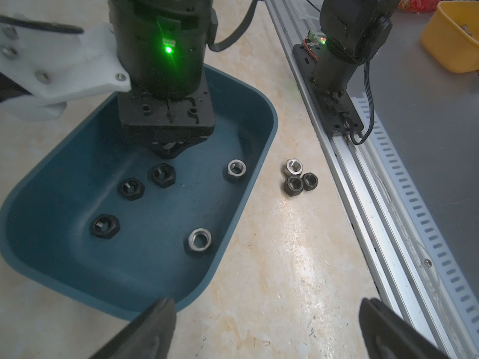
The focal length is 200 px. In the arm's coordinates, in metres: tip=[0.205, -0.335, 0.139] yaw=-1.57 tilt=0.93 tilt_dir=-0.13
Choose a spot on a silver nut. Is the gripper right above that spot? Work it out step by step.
Silver nut: pixel (293, 166)
Going straight down, the gripper lands at: (239, 299)
Gap right in the picture ≈ 0.069 m
Gap up in the picture ≈ 0.156 m
Picture right, in the arm's axes = (cos(yaw), sin(yaw)) = (cos(-1.57), sin(-1.57)) = (0.001, -1.000)
Picture up, in the arm's axes = (-sin(yaw), cos(yaw)) = (1.000, 0.001)
Move = gap right × picture right + gap up × picture up = 0.069 × (0.001, -1.000) + 0.156 × (1.000, 0.001) = (0.156, -0.069) m
Target = tip + move = (0.205, -0.335) + (0.156, -0.069) = (0.361, -0.404) m
Distance to move = √(0.156² + (-0.069)²) = 0.171 m
Lined up (within 0.02 m)? 0.171 ≥ 0.02, so no
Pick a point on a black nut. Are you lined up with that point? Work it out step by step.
Black nut: pixel (105, 227)
Going straight down, the gripper lands at: (239, 299)
Gap right in the picture ≈ -0.141 m
Gap up in the picture ≈ 0.062 m
Picture right, in the arm's axes = (cos(yaw), sin(yaw)) = (cos(-1.57), sin(-1.57)) = (0.001, -1.000)
Picture up, in the arm's axes = (-sin(yaw), cos(yaw)) = (1.000, 0.001)
Move = gap right × picture right + gap up × picture up = -0.141 × (0.001, -1.000) + 0.062 × (1.000, 0.001) = (0.062, 0.141) m
Target = tip + move = (0.205, -0.335) + (0.062, 0.141) = (0.267, -0.194) m
Distance to move = √(0.062² + 0.141²) = 0.154 m
Lined up (within 0.02 m)? 0.154 ≥ 0.02, so no
